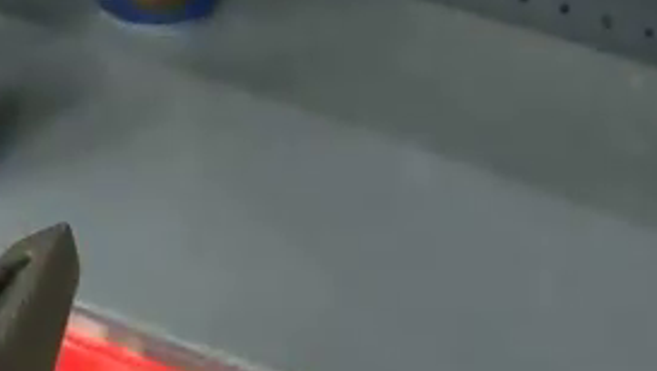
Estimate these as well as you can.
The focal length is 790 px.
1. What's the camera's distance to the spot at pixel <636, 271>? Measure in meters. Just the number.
0.336
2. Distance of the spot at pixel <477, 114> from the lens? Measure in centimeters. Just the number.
40.7
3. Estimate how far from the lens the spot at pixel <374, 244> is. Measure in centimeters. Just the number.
33.0
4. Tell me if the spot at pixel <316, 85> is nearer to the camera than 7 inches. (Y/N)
N
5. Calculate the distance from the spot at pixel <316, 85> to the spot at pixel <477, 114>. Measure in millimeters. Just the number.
82
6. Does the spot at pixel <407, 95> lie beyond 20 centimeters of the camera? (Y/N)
Y
